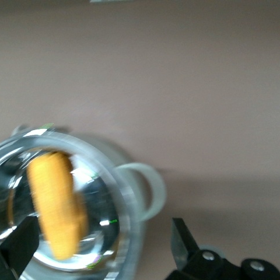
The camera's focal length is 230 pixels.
With the gripper as reference, the corn at (53,204) sits to the left.
The gripper's remaining advance to be level with the corn at (53,204) is five inches.
